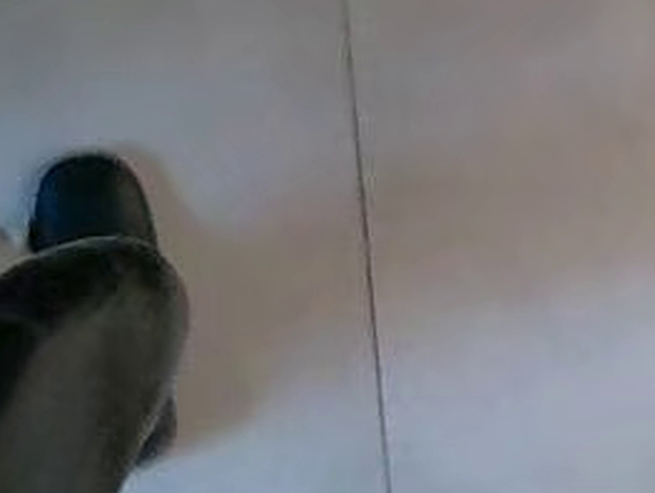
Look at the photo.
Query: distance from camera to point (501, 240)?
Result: From where the picture was taken, point (501, 240) is about 67.4cm away.
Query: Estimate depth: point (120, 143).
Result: From where the picture was taken, point (120, 143) is about 65.3cm away.
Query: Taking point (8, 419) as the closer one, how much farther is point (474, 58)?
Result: In this image, point (474, 58) is behind point (8, 419) by roughly 58.3cm.
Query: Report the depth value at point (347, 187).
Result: Point (347, 187) sits 66.4cm from the camera.
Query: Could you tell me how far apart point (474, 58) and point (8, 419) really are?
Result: In the real scene, point (474, 58) and point (8, 419) are separated by 61.0cm, point to point.
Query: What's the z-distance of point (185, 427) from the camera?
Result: From the lens, point (185, 427) is about 68.2cm away.
